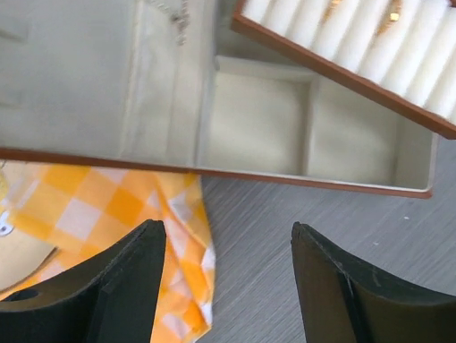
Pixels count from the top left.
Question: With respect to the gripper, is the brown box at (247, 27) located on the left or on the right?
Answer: right

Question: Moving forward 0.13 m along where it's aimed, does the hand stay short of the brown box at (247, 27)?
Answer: no

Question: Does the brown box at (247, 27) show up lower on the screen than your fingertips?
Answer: no

